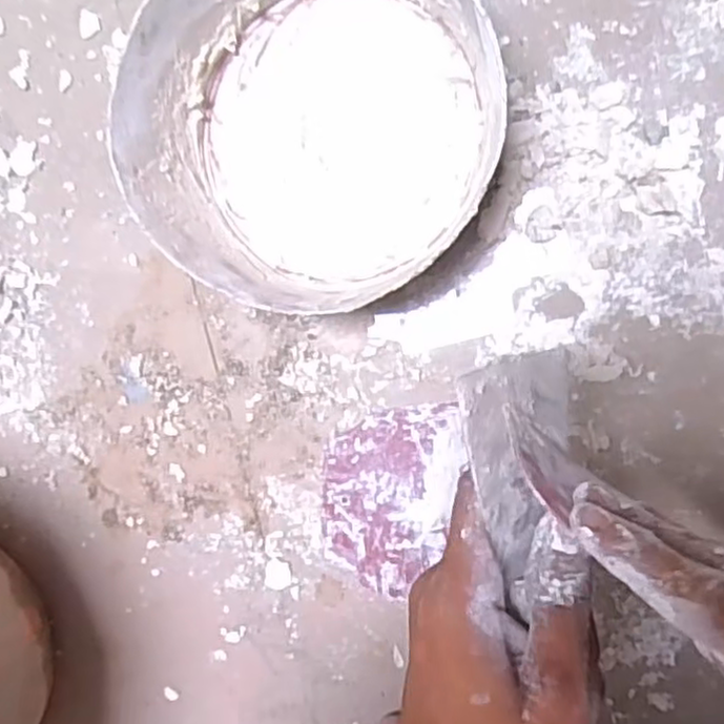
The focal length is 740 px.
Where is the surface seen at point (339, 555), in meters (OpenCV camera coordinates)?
(-0.012, 0.110, 0.426)

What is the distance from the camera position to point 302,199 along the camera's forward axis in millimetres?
418

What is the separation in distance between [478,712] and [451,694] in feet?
0.04

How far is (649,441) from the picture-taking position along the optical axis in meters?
0.39

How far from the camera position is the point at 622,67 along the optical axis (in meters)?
0.38

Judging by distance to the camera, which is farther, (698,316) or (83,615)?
(83,615)

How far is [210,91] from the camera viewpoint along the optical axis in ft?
1.39

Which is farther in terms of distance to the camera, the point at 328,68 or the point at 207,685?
the point at 207,685

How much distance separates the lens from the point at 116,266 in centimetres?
45.0

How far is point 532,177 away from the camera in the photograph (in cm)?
38.9

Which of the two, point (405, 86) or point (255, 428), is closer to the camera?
point (405, 86)

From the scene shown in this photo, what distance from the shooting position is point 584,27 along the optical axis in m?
0.38

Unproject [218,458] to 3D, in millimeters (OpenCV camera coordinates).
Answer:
(-84, 57, 444)

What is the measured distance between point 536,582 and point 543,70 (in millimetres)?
271

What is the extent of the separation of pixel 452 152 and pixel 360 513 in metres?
0.20

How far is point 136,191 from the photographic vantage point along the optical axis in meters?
0.38

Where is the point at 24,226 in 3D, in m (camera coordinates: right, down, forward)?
(-0.204, -0.083, 0.466)

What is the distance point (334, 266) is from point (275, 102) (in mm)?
99

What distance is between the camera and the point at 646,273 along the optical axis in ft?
1.25

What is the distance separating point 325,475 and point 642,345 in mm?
189

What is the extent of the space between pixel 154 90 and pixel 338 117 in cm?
9.7
